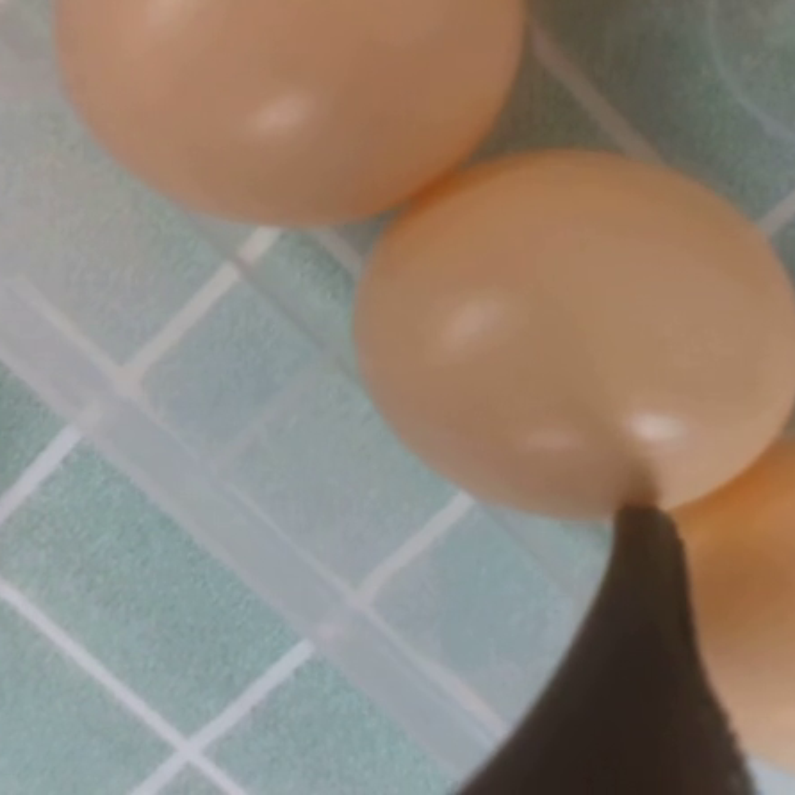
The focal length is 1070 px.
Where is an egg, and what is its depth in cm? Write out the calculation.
Pixel: (277, 81)
Endpoints: (65, 82), (510, 82)
Apparent size = 510 − 65 = 445 px
True size ≈ 4.7 cm
Distance = focal length × true size ÷ apparent size = 1070 × 4.7 ÷ 445 = 11.3 cm
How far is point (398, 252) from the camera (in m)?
0.12
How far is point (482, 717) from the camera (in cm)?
17.3
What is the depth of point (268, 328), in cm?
15.7
